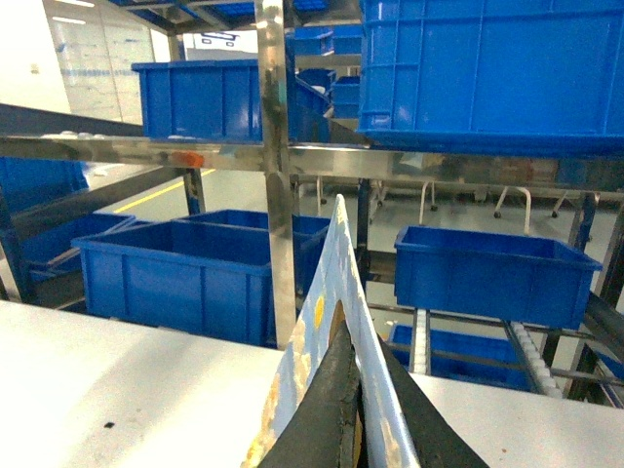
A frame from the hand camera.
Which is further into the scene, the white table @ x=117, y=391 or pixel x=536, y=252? pixel x=536, y=252
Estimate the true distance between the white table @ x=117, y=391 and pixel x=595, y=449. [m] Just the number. 0.664
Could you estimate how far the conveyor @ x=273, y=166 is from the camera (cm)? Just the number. 55.1
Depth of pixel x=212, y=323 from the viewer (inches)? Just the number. 31.0
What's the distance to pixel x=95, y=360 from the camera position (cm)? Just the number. 66.2
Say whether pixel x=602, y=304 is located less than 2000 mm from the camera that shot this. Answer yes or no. Yes.
